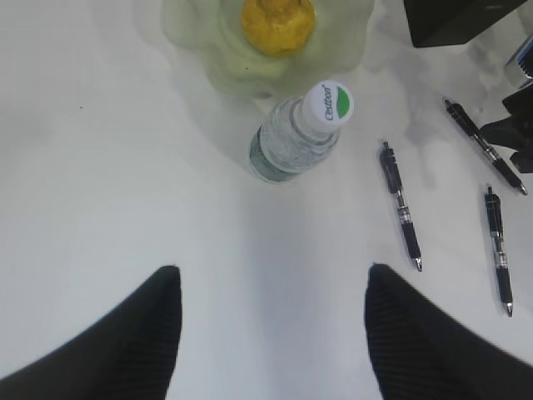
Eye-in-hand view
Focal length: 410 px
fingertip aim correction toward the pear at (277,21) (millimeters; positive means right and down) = [5, -79]
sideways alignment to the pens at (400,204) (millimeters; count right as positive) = 143
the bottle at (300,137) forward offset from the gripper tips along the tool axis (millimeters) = 188
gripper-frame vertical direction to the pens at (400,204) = down
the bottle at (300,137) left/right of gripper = right
